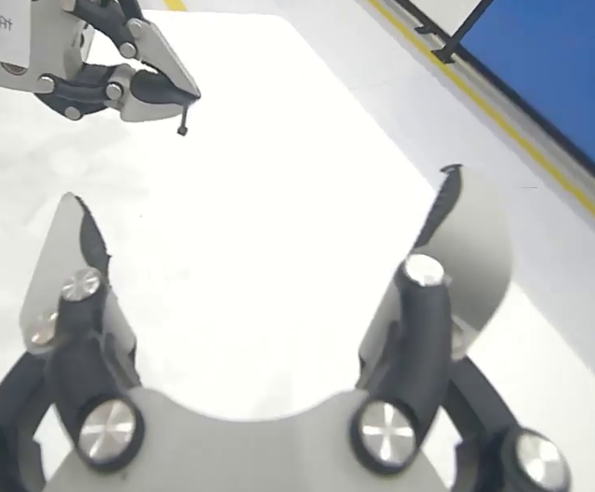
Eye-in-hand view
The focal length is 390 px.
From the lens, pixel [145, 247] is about 32.1 cm away.
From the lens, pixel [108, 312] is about 8.1 cm away.
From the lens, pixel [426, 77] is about 196.9 cm away.
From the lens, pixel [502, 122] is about 200.7 cm away.
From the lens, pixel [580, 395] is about 44.6 cm away.
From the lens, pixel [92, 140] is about 34.2 cm away.
